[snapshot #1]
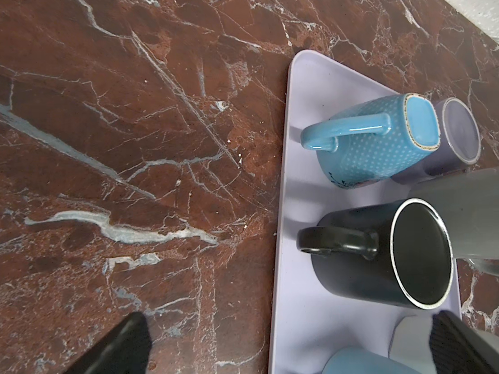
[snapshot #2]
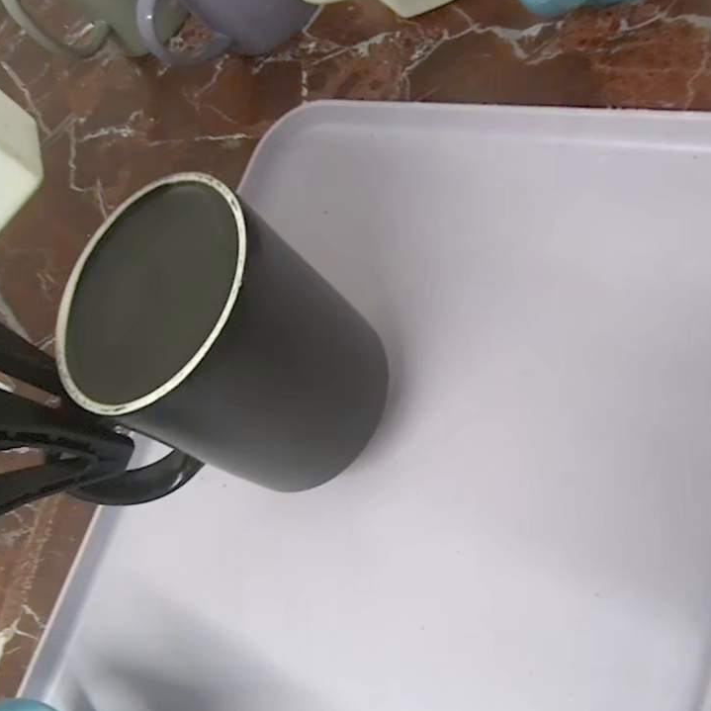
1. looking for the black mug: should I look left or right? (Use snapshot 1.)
right
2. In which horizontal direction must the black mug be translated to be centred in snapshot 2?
right
